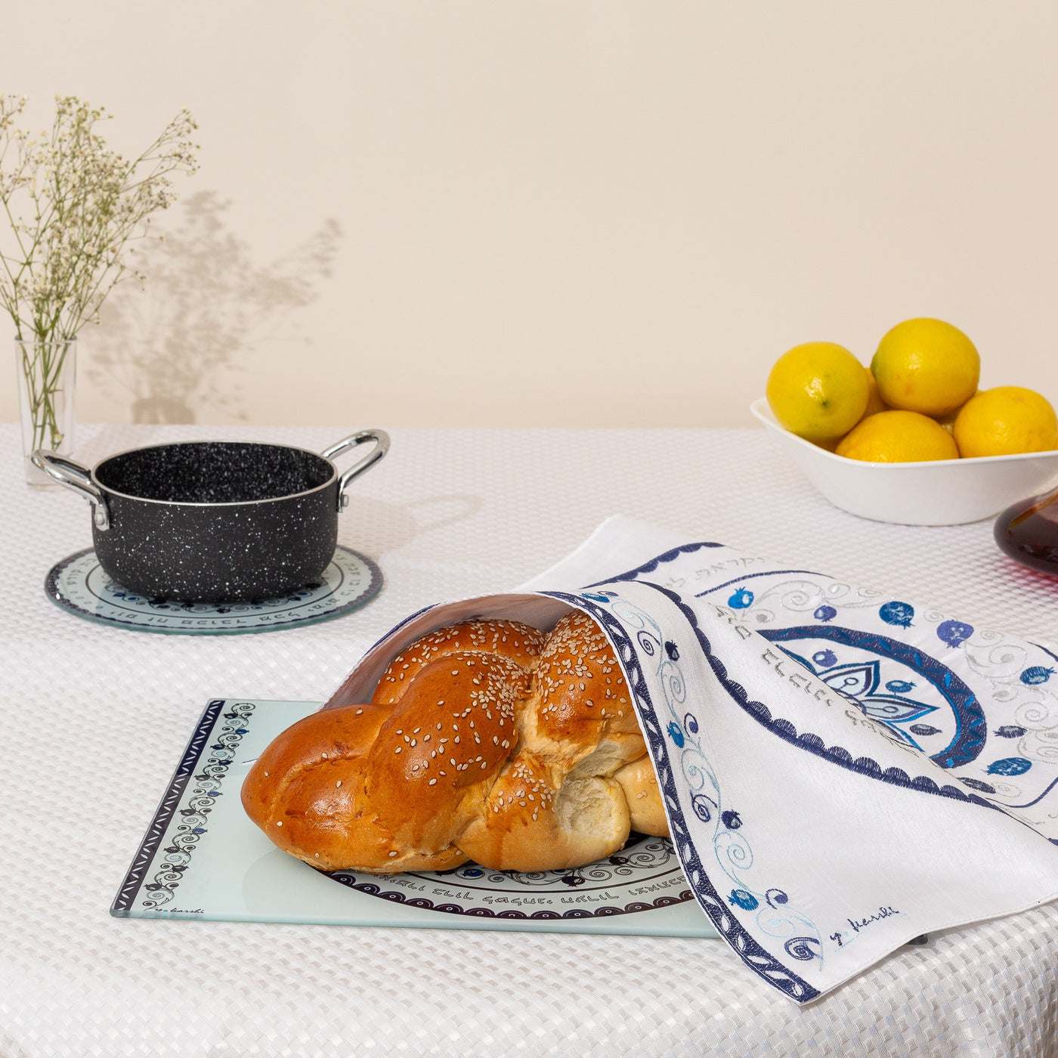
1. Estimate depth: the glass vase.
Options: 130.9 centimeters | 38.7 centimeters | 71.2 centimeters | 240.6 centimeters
130.9 centimeters
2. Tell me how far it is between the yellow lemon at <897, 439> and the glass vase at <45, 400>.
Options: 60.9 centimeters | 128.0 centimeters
60.9 centimeters
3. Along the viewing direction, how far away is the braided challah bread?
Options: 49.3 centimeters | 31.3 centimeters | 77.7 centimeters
77.7 centimeters
